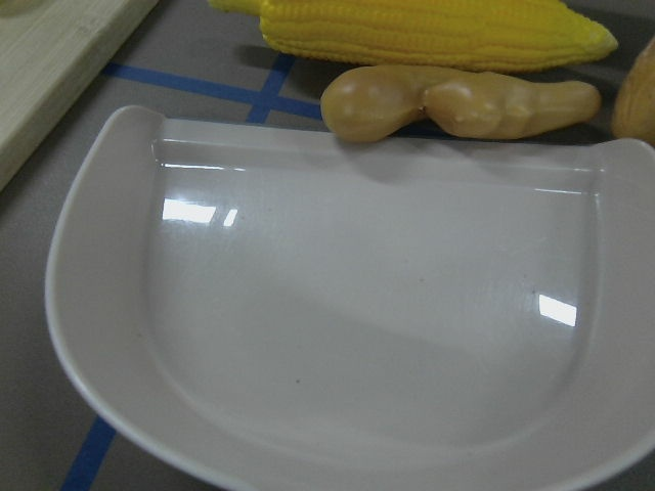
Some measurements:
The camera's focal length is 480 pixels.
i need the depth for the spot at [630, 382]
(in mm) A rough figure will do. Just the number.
176
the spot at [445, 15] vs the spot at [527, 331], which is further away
spot at [445, 15]
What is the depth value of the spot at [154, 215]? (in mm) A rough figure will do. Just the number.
222
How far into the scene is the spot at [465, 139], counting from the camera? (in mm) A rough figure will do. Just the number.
235
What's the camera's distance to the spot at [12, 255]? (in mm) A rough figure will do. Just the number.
215
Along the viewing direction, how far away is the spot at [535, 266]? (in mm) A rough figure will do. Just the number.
208
